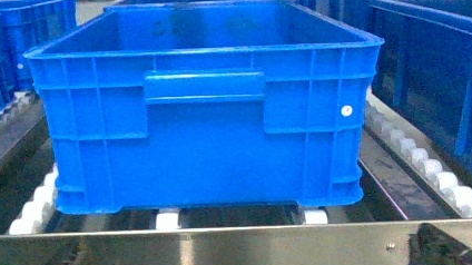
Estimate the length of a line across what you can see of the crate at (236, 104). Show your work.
Real size ≈ 29.3 cm
Edges: (45, 111), (364, 100)
Apparent size = sqrt((364 - 45)^2 + (111 - 100)^2) = 319 px
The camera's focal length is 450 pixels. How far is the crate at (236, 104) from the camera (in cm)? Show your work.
Distance = focal length * real size / apparent size = 450 * 29.3 / 319 = 41.3 cm
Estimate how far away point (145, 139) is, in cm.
41.9
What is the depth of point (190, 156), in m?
0.428
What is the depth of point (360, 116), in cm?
41.6
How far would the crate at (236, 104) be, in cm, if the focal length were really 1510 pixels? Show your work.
Distance = focal length * real size / apparent size = 1510 * 29.3 / 319 = 138.7 cm
